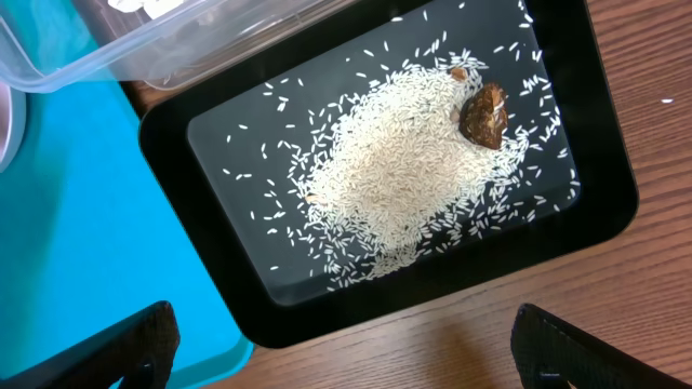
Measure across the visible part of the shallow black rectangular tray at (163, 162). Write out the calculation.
Real size: about 27.1 cm
Opposite edges: (179, 219), (606, 77)
Size in pixels = sqrt((606 - 179)^2 + (219 - 77)^2) = 450 px
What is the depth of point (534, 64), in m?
0.225
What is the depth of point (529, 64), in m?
0.225
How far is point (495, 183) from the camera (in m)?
0.245
